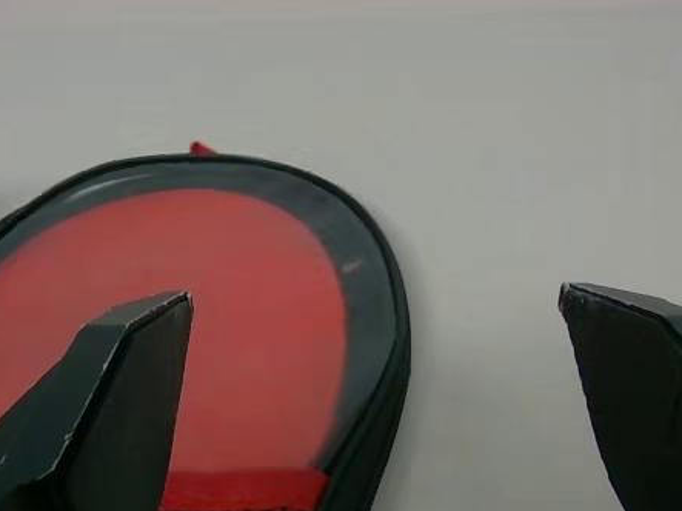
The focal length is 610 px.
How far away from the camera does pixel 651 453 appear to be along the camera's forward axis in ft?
0.26

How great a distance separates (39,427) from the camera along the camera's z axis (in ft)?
0.20

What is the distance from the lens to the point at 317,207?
23.7 centimetres

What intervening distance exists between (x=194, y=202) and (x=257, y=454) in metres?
0.12

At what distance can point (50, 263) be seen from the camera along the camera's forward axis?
21.7 centimetres

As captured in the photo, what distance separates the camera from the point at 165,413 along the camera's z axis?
0.285 ft

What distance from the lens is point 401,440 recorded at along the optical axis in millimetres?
171

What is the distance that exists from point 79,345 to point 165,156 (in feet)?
0.67

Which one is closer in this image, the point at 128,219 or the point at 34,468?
the point at 34,468

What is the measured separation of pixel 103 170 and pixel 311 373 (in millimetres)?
143

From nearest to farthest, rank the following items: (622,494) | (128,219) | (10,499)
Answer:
(10,499), (622,494), (128,219)

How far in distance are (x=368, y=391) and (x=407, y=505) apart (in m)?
0.03

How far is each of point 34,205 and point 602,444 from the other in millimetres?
226

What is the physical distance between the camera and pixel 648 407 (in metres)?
0.08

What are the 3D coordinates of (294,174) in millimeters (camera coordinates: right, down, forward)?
(-19, -33, 250)

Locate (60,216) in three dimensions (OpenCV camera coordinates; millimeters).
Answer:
(-112, -16, 235)

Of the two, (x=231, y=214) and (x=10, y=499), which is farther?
(x=231, y=214)

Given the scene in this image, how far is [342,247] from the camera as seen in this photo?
22.0 cm

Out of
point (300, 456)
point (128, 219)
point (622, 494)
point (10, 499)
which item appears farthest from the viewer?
point (128, 219)

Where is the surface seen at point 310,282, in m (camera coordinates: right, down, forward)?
(-0.011, 0.009, 0.210)

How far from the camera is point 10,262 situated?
21.9 cm

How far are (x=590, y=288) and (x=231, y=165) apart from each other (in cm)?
18.7
